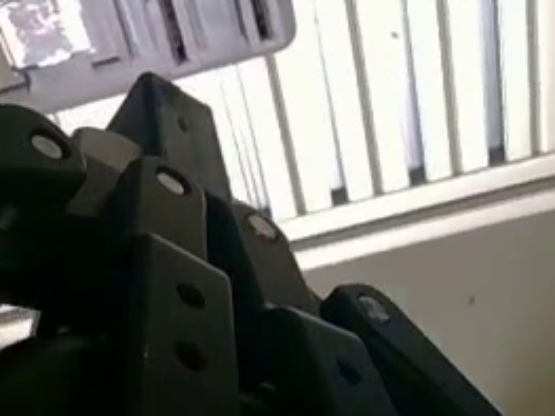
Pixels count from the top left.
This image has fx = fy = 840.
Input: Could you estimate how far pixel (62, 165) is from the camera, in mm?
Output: 106
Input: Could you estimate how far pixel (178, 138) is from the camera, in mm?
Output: 138
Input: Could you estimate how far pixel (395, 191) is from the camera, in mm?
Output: 435
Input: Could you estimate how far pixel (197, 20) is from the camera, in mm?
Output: 348
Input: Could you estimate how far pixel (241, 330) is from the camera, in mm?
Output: 107
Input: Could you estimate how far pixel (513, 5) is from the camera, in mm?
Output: 388
